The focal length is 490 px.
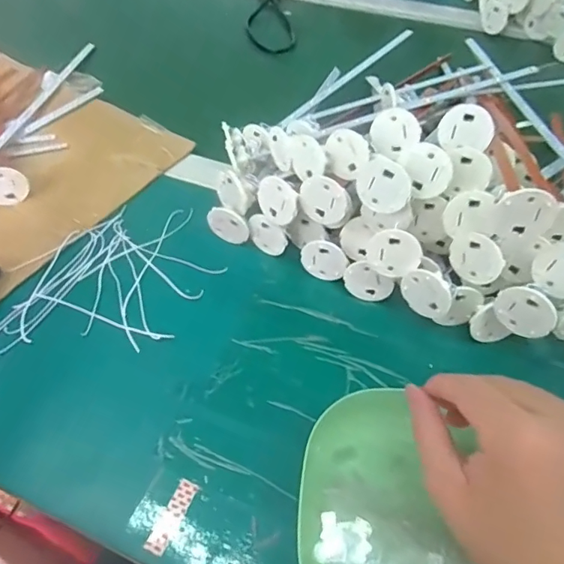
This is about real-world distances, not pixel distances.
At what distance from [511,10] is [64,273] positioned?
0.655 meters

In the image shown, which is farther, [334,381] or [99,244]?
[99,244]

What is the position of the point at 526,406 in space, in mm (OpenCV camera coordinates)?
(113, 57, 227)

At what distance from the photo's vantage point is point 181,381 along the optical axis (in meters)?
0.360

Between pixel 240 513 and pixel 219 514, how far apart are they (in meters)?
0.013

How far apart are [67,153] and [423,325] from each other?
404 mm

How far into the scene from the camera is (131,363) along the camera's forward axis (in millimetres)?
370

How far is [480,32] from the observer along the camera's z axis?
689mm

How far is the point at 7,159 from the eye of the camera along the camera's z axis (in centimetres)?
50.1

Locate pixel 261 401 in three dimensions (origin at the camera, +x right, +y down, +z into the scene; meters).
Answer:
(-0.015, 0.085, 0.348)

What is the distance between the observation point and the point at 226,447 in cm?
33.1

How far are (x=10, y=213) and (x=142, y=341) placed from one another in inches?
8.14

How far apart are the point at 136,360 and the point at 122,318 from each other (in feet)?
0.136

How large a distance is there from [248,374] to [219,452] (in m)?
0.060

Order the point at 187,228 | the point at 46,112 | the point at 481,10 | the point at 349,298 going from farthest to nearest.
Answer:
the point at 481,10
the point at 46,112
the point at 187,228
the point at 349,298

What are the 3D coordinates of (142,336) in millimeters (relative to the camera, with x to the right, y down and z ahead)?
(-108, 42, 382)

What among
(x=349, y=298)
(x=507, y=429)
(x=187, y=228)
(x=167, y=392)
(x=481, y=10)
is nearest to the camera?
(x=507, y=429)

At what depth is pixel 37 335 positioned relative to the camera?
0.387 m

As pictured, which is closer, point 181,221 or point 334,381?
point 334,381

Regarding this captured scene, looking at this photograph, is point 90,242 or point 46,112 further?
point 46,112

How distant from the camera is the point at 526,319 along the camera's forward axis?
327 mm

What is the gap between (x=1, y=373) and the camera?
370 millimetres

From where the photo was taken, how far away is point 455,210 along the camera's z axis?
34.7cm
